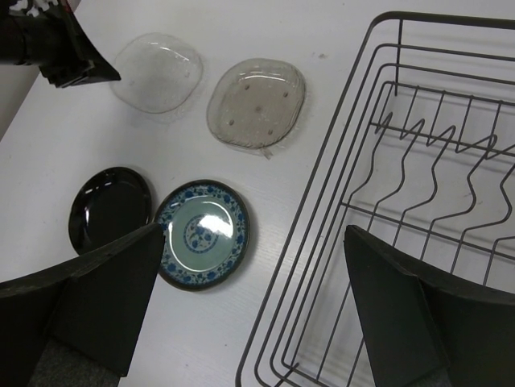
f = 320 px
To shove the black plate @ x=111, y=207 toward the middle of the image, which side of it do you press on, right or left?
left
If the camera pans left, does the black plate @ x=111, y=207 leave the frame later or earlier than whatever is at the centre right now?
later
